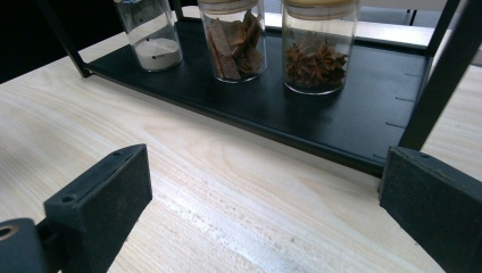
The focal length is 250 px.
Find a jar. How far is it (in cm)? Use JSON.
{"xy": [318, 19], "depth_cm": 19.2}
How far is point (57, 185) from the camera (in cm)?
20.0
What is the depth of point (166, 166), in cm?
20.4
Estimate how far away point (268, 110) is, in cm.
22.8
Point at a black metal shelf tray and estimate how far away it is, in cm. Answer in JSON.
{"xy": [343, 126], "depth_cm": 20.2}
